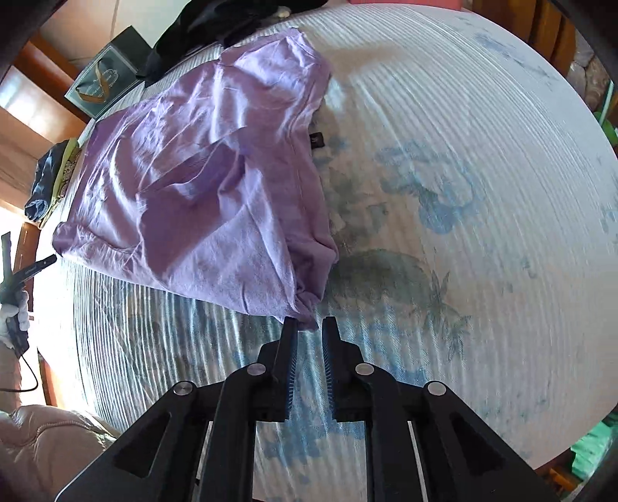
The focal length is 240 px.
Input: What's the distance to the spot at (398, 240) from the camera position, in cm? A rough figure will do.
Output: The spot at (398, 240) sits about 15 cm away.
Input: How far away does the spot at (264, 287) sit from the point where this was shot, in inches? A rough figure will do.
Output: Roughly 5 in.
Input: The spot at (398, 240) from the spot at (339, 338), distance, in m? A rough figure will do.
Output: Just about 0.08 m.
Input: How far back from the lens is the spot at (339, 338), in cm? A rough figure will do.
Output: The depth is 10 cm.
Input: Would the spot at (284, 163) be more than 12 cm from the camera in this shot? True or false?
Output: True
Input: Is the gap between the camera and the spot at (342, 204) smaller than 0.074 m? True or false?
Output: False
